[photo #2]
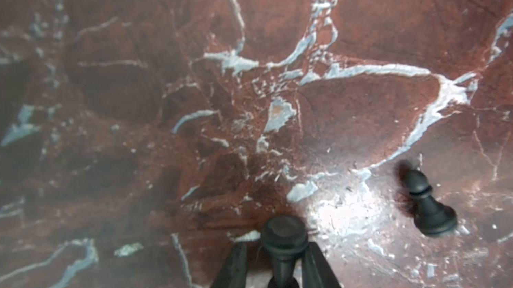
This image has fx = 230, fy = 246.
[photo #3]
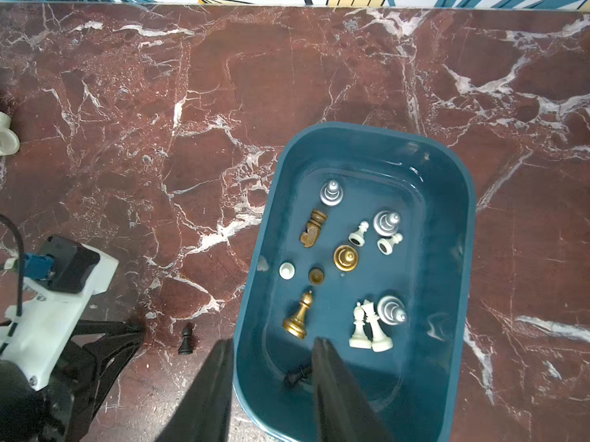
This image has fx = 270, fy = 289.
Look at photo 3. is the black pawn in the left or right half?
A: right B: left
B
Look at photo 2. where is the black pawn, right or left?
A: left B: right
B
